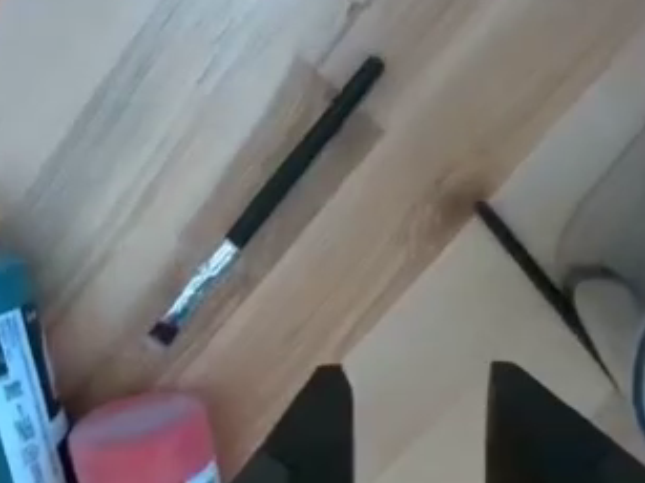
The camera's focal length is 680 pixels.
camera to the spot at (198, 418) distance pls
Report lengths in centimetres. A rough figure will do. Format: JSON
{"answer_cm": 24}

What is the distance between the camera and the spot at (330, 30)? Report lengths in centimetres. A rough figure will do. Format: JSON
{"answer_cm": 24}

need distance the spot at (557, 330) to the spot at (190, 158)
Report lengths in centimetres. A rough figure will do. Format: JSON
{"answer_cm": 15}

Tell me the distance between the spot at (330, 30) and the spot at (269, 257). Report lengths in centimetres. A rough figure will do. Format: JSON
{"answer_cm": 8}

